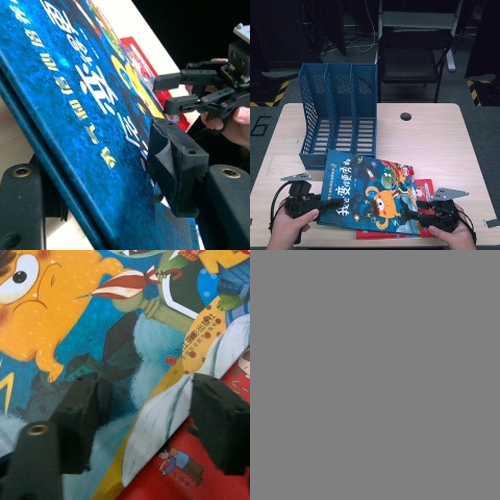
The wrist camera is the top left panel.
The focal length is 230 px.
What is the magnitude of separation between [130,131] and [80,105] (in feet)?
0.183

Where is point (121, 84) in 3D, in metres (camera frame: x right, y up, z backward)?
(-0.004, 0.033, -0.186)

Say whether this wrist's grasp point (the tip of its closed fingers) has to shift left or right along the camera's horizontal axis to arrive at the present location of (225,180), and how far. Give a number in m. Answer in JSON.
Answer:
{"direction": "right", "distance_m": 0.035}

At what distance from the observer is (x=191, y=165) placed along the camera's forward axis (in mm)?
79

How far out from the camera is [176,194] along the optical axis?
0.271ft

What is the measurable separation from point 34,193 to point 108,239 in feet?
0.084

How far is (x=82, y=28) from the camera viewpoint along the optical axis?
17.1 cm

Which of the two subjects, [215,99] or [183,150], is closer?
[183,150]

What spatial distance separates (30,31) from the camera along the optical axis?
0.083 meters

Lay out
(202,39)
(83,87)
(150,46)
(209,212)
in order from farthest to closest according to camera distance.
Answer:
(202,39) → (150,46) → (83,87) → (209,212)

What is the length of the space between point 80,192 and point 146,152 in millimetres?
87

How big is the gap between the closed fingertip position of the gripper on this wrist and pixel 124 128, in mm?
18

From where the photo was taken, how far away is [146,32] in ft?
1.654

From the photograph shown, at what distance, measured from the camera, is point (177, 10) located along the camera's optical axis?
0.936 metres

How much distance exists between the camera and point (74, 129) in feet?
0.248

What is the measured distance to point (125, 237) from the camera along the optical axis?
7.1 centimetres

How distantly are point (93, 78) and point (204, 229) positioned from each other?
88 mm

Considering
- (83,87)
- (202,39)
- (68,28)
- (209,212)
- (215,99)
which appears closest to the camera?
(209,212)

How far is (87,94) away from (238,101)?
0.247 metres

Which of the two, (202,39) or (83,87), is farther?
(202,39)

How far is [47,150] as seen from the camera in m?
0.065

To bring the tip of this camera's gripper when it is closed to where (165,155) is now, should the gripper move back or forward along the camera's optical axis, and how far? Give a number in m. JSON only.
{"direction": "back", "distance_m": 0.022}

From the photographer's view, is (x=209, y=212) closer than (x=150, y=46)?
Yes

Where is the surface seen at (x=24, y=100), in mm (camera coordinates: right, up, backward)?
(-29, 7, -62)

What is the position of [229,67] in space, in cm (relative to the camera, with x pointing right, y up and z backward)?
(14.0, 7.9, -32.8)

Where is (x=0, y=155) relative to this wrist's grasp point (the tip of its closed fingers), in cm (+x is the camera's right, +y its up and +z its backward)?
(-10.2, -2.0, -6.9)

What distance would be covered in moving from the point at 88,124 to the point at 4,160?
0.444 ft
